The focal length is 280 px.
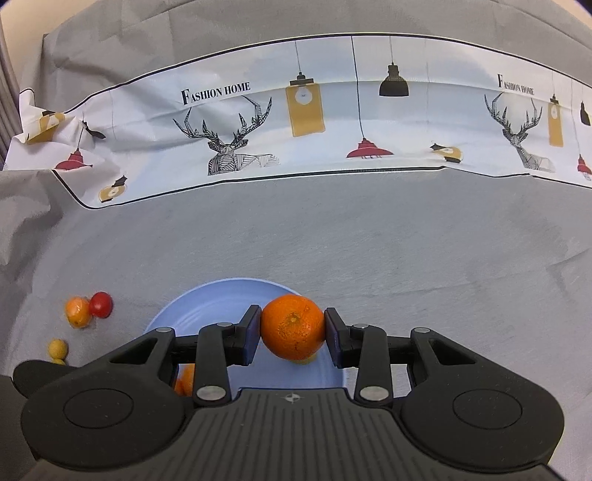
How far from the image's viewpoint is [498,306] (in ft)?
0.810

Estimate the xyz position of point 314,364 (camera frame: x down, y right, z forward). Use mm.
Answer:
(103, 19, 233)

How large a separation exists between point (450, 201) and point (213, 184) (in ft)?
1.207

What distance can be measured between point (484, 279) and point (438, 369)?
11.07 inches

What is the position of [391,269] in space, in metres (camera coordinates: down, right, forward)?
(0.023, 0.110, 0.298)

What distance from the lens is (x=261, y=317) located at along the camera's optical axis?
13.2 centimetres

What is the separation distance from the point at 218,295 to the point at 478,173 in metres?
0.450

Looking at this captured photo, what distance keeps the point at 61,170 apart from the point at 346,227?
48.4 centimetres

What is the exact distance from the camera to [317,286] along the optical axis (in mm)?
295

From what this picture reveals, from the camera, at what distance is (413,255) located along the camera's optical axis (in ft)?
1.004

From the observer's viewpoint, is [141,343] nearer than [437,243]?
Yes

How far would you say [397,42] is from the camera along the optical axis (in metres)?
0.370

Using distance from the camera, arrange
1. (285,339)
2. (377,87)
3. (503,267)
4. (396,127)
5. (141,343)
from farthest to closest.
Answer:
(396,127) → (377,87) → (503,267) → (285,339) → (141,343)

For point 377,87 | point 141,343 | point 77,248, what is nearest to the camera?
point 141,343

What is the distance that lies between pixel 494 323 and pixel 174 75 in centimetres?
62.2

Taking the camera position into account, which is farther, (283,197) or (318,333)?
(283,197)

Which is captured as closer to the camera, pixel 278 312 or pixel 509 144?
pixel 278 312

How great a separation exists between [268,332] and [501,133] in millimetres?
640

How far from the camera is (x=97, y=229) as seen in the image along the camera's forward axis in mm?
394

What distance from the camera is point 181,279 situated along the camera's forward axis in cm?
31.7

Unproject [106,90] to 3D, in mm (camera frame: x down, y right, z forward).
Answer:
(-323, -382, 398)

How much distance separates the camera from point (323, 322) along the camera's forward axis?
130 mm

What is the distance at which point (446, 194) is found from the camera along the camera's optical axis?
36.3 centimetres
